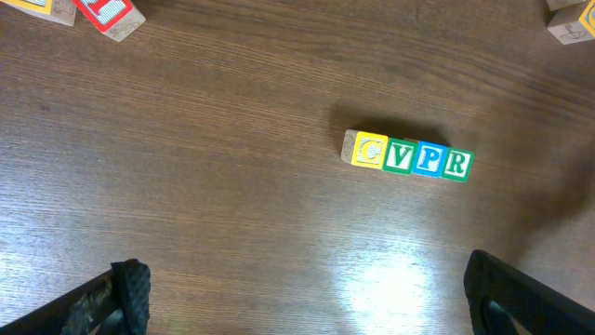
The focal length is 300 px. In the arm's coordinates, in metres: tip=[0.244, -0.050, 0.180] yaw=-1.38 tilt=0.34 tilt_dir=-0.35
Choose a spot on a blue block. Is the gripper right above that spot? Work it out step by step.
Blue block: at (432, 153)
Spot straight below the gripper: (259, 170)
Offset right in the image ≈ 0.157 m
Offset up in the image ≈ 0.020 m
Image right, in the arm's axes = (cos(yaw), sin(yaw)) = (cos(-1.38), sin(-1.38)) = (0.190, -0.982)
Image up, in the arm's axes = (-sin(yaw), cos(yaw)) = (0.982, 0.190)
Move = offset right × image right + offset up × image up = 0.157 × (0.190, -0.982) + 0.020 × (0.982, 0.190) = (0.049, -0.150) m
New position = tip + move = (0.244, -0.050) + (0.049, -0.150) = (0.293, -0.200) m
Distance to move = √(0.049² + (-0.150)²) = 0.158 m
Lined up (within 0.02 m)? 0.158 ≥ 0.02, so no
